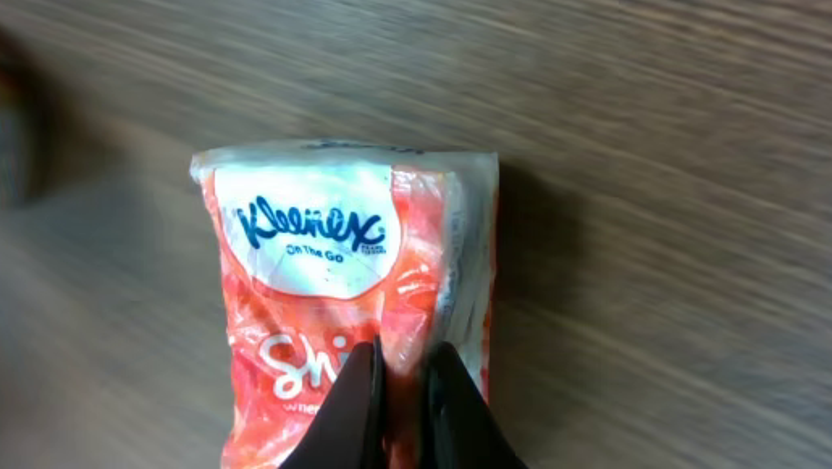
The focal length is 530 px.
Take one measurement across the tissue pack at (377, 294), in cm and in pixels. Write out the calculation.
Real span: about 5.3 cm
Opposite edges: (227, 310), (492, 282)
Span in the image = sqrt((492 - 227)^2 + (310 - 282)^2) = 266 px
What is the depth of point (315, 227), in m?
0.09
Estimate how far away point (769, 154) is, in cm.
8.1
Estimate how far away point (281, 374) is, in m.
0.10
